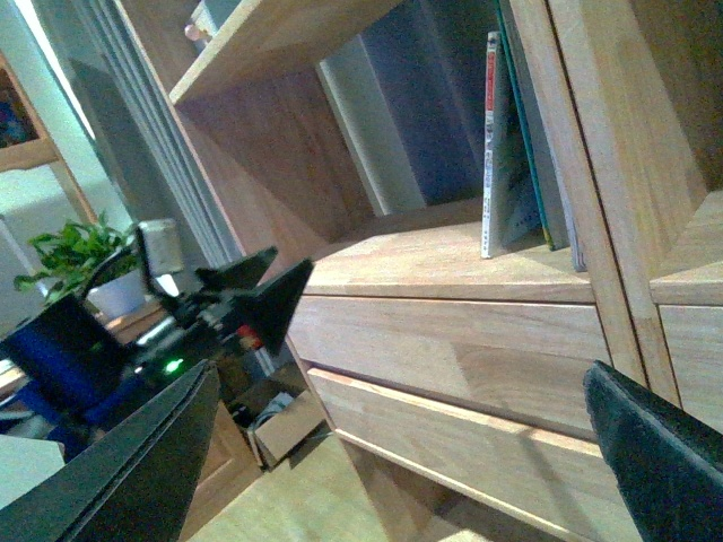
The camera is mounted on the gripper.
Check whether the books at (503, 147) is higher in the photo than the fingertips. Yes.
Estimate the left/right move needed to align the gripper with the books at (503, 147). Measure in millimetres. About 120 millimetres right.
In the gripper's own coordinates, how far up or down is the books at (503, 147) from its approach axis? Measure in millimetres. You'd move 33 millimetres down.
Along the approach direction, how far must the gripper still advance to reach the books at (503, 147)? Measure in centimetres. Approximately 33.7 centimetres.
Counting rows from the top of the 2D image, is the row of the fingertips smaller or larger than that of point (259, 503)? The row number is smaller for the fingertips.
